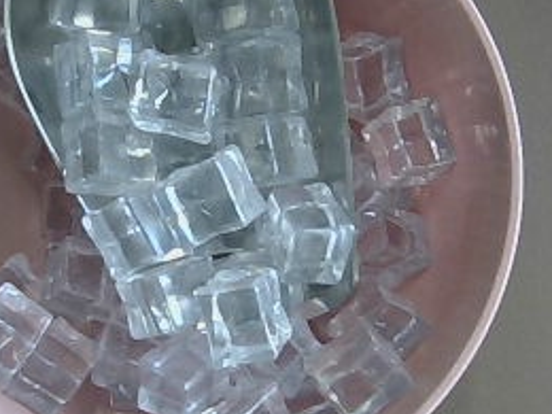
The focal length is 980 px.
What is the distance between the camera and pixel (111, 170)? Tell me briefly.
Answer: Pixel (111, 170) lies at roughly 292 millimetres from the camera.
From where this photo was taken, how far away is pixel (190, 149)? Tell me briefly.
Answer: Looking through the camera, pixel (190, 149) is about 293 millimetres away.
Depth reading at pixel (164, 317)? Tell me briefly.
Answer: The depth of pixel (164, 317) is 292 millimetres.
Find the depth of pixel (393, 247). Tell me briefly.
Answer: Pixel (393, 247) is at a depth of 334 millimetres.
